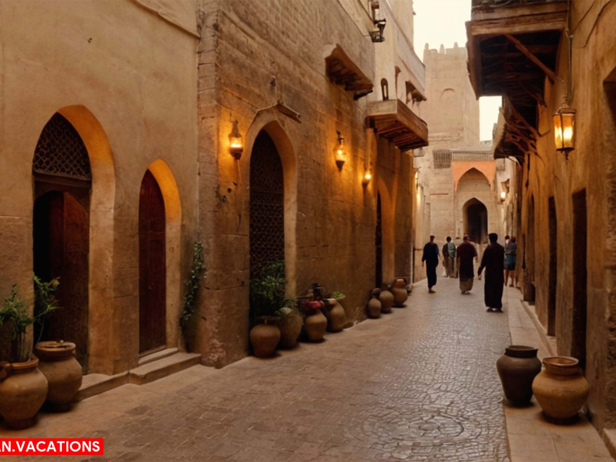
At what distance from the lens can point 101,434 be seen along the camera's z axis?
4657mm

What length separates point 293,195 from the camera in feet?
31.4

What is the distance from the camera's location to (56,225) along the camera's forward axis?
6408 mm

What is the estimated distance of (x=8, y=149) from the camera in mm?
4774

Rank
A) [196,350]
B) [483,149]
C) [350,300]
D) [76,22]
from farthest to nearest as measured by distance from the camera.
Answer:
[483,149]
[350,300]
[196,350]
[76,22]

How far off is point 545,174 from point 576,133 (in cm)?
397

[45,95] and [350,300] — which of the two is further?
[350,300]

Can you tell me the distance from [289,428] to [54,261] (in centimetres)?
340

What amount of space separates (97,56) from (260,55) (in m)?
3.05

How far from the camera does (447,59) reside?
129ft

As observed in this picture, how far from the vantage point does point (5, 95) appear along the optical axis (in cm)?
475

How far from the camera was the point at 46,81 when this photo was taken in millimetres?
5197

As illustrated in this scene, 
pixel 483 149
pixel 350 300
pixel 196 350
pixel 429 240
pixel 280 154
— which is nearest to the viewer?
pixel 196 350

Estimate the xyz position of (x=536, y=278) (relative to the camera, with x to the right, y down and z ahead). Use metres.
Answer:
(4.59, 0.95, 11.46)

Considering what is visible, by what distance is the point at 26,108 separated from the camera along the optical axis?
4968 millimetres

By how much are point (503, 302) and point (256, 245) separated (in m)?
8.21

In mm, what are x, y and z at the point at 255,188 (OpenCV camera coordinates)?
(-847, -674, 8904)

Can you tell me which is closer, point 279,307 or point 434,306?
point 279,307

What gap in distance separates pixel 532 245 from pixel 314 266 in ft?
19.1

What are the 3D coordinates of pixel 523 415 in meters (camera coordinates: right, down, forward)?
(1.94, 1.66, 5.12)

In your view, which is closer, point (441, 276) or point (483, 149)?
point (441, 276)

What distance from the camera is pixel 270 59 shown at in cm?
868

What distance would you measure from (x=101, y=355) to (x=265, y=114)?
14.1 feet
